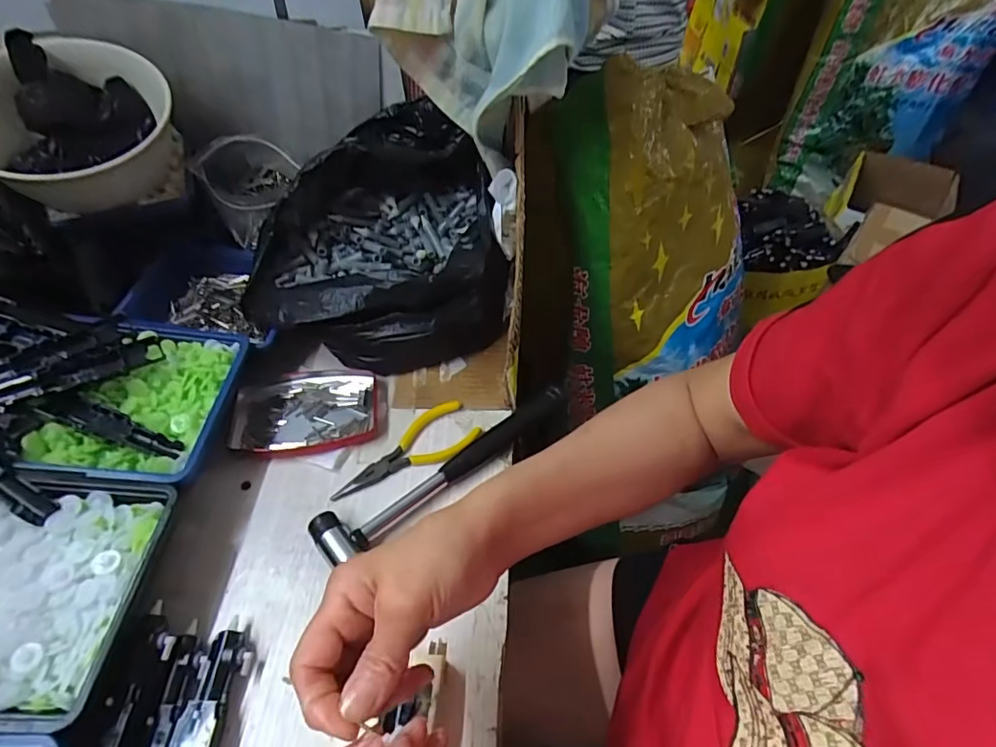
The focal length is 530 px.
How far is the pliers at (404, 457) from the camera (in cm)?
44.1
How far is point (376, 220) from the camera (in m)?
0.455
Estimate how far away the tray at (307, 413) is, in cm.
46.9
